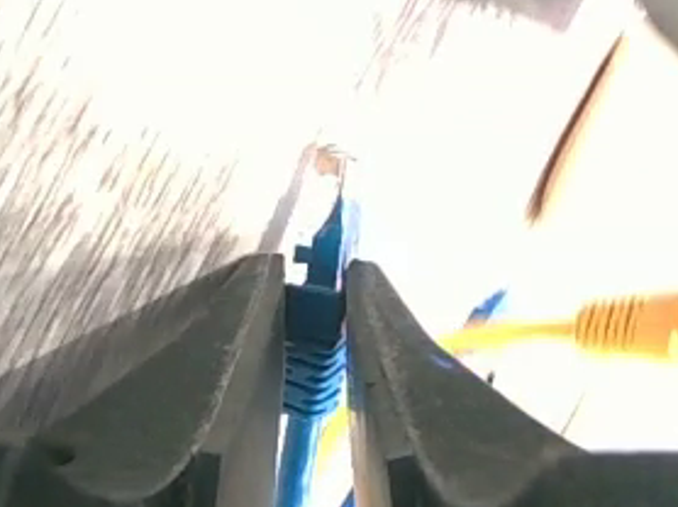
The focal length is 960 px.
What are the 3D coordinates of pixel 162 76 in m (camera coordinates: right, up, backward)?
(-0.018, 0.018, -0.097)

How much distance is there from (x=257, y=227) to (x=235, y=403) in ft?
0.188

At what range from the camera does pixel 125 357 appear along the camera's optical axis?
124 millimetres

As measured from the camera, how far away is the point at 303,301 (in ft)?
0.479

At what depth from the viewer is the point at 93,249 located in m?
0.103

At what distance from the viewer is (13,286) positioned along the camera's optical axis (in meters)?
0.092

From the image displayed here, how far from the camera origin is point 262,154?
13.2 cm

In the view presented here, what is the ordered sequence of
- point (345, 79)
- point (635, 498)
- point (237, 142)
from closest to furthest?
1. point (635, 498)
2. point (237, 142)
3. point (345, 79)

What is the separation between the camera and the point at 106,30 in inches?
3.31

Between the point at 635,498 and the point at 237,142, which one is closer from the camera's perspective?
the point at 635,498

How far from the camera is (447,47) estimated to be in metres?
0.190

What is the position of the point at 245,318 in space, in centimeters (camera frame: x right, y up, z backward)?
(-1.1, -0.7, -11.3)

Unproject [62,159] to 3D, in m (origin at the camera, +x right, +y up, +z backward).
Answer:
(-0.026, 0.009, -0.088)

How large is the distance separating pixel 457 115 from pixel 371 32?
8.5 cm

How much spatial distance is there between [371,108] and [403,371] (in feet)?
0.252

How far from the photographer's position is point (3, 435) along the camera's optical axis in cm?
10.5

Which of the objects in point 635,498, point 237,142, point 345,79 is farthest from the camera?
point 345,79

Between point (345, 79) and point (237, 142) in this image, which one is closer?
point (237, 142)

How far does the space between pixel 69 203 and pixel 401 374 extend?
0.037 m

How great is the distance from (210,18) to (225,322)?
35 mm

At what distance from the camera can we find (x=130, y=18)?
87 millimetres

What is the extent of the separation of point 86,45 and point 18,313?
29mm
